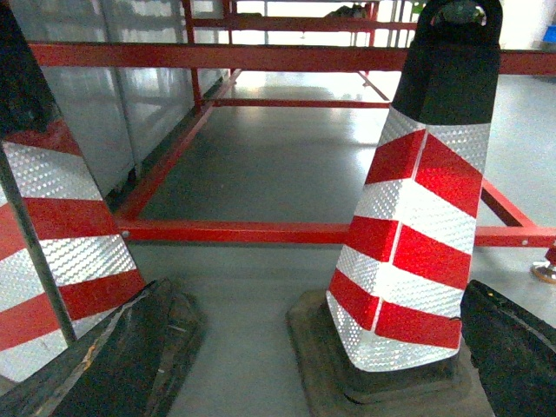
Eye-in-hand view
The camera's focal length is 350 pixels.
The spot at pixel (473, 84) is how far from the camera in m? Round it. 0.43 meters
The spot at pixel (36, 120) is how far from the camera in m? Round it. 0.44 meters
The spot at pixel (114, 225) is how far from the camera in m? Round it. 0.57 meters
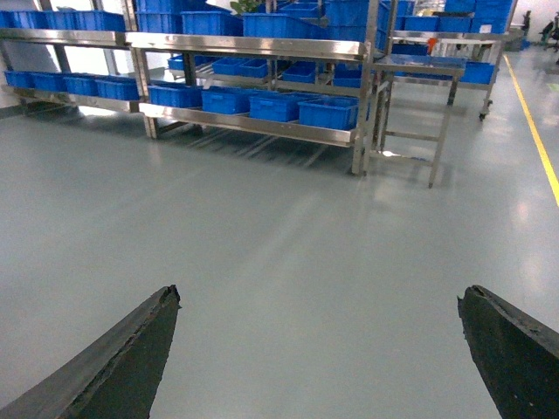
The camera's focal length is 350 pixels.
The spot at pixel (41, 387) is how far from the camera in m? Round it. 0.06 meters
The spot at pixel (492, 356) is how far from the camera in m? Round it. 0.08 meters
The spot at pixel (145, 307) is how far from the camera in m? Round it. 0.09 meters
